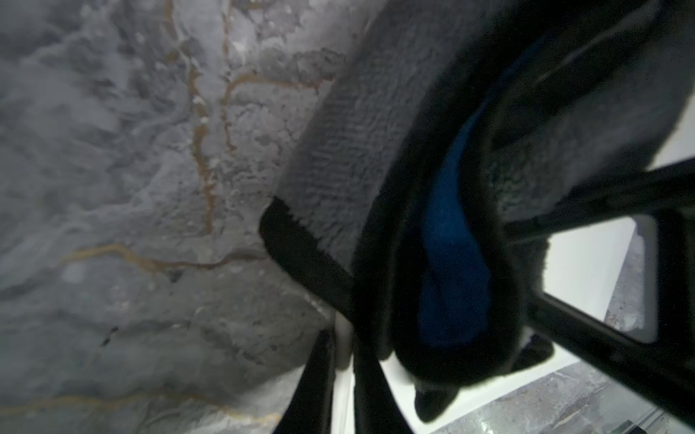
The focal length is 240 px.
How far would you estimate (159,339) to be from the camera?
2.75 inches

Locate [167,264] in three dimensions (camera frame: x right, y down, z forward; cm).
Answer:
(-4.9, 1.5, 6.7)

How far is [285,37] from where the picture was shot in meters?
0.06

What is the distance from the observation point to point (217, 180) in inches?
2.62

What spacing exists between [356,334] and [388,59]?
0.08 meters

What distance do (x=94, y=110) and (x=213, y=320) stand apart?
0.192ft

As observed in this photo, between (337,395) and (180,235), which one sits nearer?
(180,235)

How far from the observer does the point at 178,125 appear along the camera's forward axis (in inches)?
2.39

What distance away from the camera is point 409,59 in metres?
0.07

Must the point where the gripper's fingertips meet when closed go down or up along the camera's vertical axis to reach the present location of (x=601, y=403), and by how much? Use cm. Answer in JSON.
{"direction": "down", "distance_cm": 12.6}

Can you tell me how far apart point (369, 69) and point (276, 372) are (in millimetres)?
97

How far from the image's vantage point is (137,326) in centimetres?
6.7

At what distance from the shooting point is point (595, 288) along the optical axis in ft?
0.55

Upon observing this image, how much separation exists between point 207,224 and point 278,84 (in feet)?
0.14

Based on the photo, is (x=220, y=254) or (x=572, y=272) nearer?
(x=220, y=254)

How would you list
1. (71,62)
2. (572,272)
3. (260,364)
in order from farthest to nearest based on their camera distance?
(572,272)
(260,364)
(71,62)

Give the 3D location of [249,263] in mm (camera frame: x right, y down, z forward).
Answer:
(-29, 16, 75)

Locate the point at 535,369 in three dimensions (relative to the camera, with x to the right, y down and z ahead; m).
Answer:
(0.129, 0.103, 0.164)

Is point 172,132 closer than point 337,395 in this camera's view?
Yes

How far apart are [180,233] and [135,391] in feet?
0.15

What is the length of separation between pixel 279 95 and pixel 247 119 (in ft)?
0.04

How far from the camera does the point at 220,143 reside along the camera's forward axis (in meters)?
0.07

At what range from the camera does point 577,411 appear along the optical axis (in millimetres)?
213

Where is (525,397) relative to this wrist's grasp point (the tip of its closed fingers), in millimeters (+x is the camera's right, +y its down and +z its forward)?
(125, 73, 73)

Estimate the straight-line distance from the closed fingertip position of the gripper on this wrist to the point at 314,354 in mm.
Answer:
20

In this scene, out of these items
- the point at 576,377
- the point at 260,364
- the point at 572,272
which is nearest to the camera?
the point at 260,364

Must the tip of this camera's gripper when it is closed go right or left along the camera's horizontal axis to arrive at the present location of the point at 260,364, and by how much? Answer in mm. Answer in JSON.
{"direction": "left", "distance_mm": 28}
